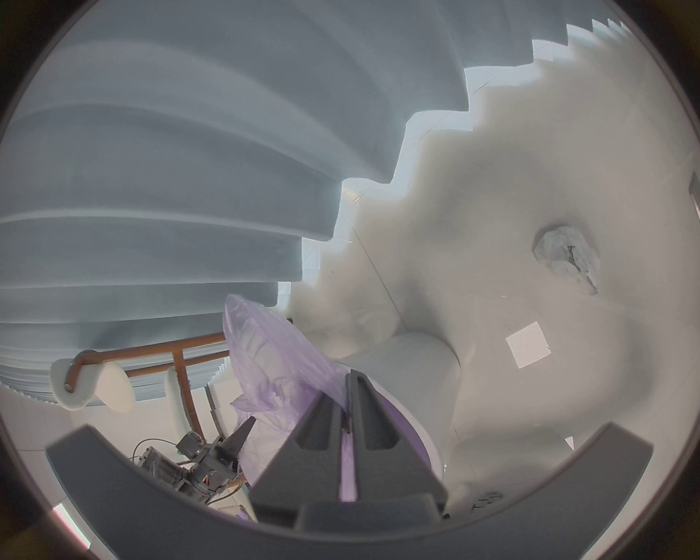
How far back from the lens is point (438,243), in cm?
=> about 33.9 cm
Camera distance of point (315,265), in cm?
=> about 57.6 cm
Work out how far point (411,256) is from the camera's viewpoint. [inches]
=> about 14.8 in
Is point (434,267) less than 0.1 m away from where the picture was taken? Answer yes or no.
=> no
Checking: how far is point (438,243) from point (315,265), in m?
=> about 0.365 m
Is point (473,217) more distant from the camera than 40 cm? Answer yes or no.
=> no
